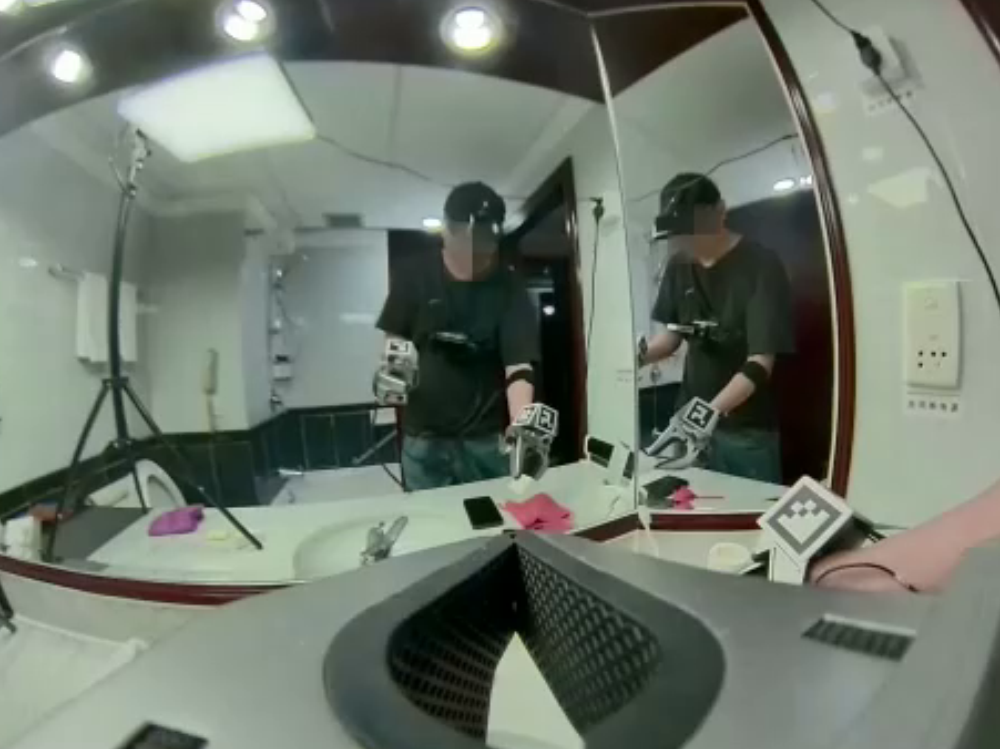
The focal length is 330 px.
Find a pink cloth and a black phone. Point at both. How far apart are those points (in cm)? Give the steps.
Pink cloth: pixel (539, 512), depth: about 81.2 cm
Black phone: pixel (484, 512), depth: about 83.0 cm
Gap across the image: about 14.4 cm
Depth gap = 83.0 - 81.2 = 1.8 cm
Total distance = sqrt(gap across the image^2 + depth gap^2) = sqrt(14.4^2 + 1.8^2) = 14.5 cm
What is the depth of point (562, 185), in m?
1.216
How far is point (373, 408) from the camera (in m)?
2.335
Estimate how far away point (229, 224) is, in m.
1.411
